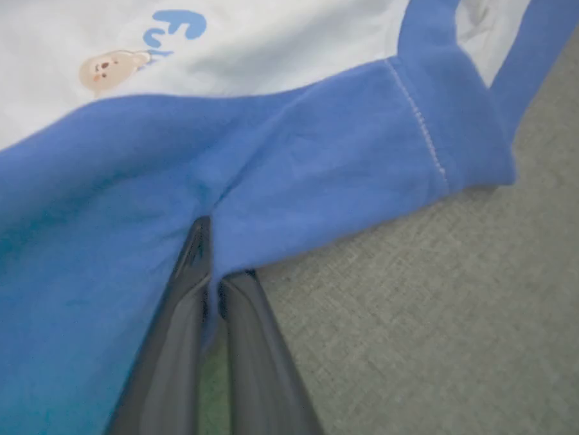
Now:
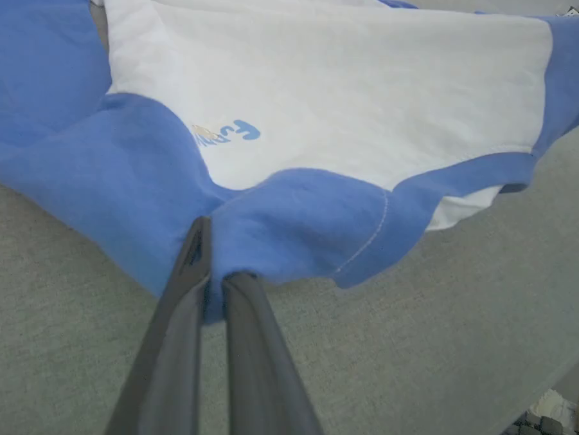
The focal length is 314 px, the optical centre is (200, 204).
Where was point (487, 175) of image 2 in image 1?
out of view
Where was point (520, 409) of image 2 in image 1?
out of view
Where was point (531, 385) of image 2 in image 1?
out of view
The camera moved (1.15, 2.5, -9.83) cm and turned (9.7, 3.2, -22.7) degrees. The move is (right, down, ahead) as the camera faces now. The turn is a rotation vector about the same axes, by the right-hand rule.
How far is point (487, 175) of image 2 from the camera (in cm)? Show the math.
In image 1: out of view, so can't triangulate
Depth by eye ≈ 16.6 cm
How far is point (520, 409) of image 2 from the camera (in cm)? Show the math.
In image 1: out of view, so can't triangulate
Depth by eye ≈ 17.1 cm
